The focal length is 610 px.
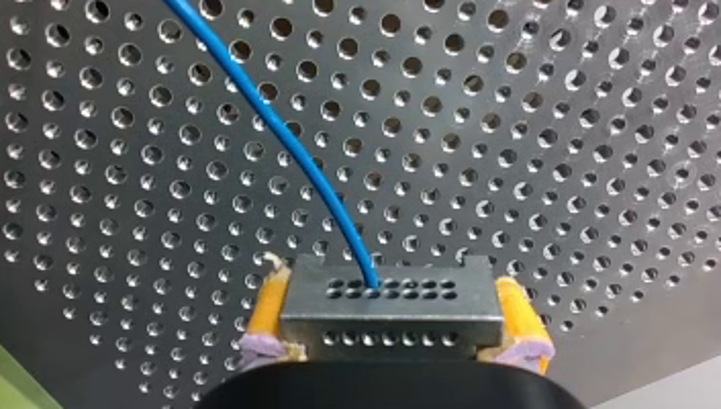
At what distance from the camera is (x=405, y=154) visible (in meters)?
0.283

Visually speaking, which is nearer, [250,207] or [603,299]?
[250,207]

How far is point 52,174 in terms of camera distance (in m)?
0.283

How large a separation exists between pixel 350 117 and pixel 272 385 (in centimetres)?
20.2

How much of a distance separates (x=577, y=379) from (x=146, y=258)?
0.815 ft

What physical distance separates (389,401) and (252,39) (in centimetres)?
20.6

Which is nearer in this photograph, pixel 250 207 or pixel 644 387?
pixel 250 207

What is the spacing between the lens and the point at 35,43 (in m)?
0.255

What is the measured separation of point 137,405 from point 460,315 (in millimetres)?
297

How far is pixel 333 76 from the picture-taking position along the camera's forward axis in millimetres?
264

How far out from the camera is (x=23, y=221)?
11.57 inches

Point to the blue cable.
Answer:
[266,111]

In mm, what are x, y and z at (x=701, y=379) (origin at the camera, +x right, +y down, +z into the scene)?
(203, 104, 360)

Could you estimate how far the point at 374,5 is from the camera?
0.822ft

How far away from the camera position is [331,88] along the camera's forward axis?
0.875 ft

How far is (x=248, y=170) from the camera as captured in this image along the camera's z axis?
0.284 metres

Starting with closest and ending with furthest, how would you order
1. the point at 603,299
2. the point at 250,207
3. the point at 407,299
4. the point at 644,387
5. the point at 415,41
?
the point at 407,299, the point at 415,41, the point at 250,207, the point at 603,299, the point at 644,387

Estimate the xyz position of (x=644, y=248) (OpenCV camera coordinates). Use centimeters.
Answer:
(14.6, 2.3, 31.3)
